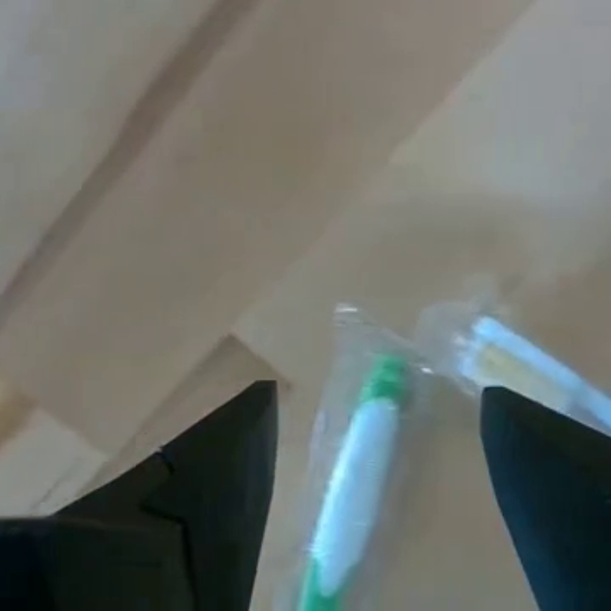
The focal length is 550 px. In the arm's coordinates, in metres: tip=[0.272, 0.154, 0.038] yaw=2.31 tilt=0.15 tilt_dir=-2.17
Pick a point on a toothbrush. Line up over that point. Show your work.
Toothbrush: pixel (347, 518)
Going straight down, the gripper lands at: (375, 362)
Offset right in the picture ≈ -0.008 m
Offset up in the picture ≈ -0.044 m
Picture right, in the arm's axes = (cos(yaw), sin(yaw)) = (cos(2.31), sin(2.31)) = (-0.674, 0.739)
Picture up, in the arm's axes = (-sin(yaw), cos(yaw)) = (-0.739, -0.674)
Move = offset right · picture right + offset up · picture up = -0.008 · (-0.674, 0.739) + (-0.044) · (-0.739, -0.674) = (0.038, 0.024) m
New position = tip + move = (0.272, 0.154) + (0.038, 0.024) = (0.310, 0.178) m
Distance to move = √(0.038² + 0.024²) = 0.045 m
Lined up to begin with (within 0.02 m)? 0.045 ≥ 0.02, so no
